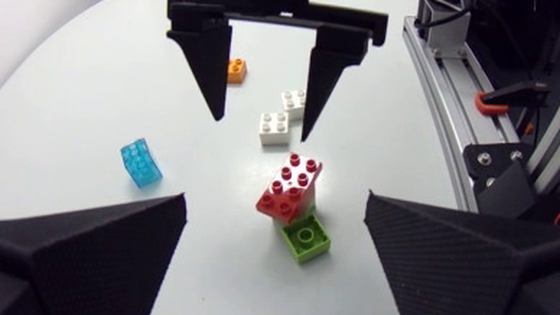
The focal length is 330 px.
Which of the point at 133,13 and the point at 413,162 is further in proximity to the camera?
the point at 133,13

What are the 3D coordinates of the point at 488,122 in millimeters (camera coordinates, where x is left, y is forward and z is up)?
(-226, 303, 32)

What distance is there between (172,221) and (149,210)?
0.018 m

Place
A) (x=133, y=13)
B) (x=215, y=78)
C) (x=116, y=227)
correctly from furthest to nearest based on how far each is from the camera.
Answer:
(x=133, y=13) > (x=215, y=78) > (x=116, y=227)

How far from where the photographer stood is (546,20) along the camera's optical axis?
118.5cm

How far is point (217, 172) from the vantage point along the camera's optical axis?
0.354 meters

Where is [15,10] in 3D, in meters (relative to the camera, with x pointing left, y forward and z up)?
(0.687, 0.574, 0.351)

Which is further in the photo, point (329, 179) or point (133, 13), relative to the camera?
point (133, 13)

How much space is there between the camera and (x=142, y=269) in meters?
0.083

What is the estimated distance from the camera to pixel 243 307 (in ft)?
0.850

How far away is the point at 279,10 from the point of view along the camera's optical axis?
0.183 meters

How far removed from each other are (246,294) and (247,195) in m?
0.103

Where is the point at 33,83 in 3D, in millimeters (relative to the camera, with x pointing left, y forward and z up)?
(525, 541, 141)

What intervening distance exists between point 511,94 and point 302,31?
35.0 cm

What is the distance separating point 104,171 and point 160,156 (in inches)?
3.10

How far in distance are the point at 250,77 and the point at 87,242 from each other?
41.6 cm

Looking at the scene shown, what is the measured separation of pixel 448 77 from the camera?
1.189ft

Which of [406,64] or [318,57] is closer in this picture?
[318,57]

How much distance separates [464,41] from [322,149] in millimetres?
252

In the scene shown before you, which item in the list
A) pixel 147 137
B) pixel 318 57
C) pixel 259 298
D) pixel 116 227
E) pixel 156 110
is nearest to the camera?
pixel 116 227

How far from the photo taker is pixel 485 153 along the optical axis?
26.8cm

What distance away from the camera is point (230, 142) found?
37.9 cm

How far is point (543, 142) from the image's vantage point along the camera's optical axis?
178mm
